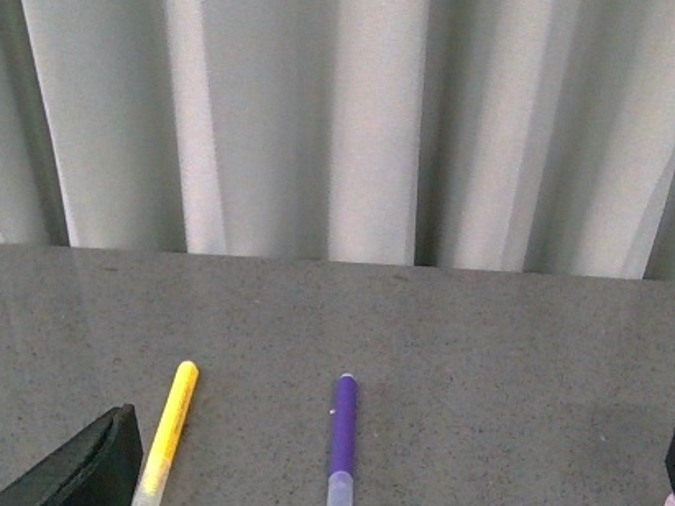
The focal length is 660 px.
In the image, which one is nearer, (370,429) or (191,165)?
(370,429)

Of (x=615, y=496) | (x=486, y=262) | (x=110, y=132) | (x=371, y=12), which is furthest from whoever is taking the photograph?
(x=486, y=262)

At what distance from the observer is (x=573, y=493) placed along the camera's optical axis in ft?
1.355

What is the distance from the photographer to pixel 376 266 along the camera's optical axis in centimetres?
66.7

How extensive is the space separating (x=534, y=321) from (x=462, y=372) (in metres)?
0.112

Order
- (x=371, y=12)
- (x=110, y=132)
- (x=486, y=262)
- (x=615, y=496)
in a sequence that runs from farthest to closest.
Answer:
(x=486, y=262), (x=110, y=132), (x=371, y=12), (x=615, y=496)

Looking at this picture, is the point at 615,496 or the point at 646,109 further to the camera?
the point at 646,109

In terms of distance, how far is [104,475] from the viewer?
0.085 meters

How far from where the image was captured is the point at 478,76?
59.3 cm

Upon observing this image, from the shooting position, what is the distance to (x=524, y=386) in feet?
1.660

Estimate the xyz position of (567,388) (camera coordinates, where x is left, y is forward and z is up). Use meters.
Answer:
(-0.180, 0.506, -0.106)

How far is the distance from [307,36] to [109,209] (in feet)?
0.849

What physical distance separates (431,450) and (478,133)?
30.3 centimetres

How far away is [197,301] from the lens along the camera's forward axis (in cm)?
59.4

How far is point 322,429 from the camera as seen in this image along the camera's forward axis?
0.455m

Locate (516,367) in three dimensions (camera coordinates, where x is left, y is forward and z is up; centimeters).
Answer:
(-14.6, 52.9, -9.3)

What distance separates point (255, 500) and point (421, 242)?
371 millimetres

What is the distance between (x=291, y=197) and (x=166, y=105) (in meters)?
0.148

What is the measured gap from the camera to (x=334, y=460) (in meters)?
0.419

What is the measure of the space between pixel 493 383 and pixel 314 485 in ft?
0.574

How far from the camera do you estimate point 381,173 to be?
620mm

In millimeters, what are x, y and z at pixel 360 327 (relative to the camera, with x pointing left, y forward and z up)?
(-20, 570, -66)
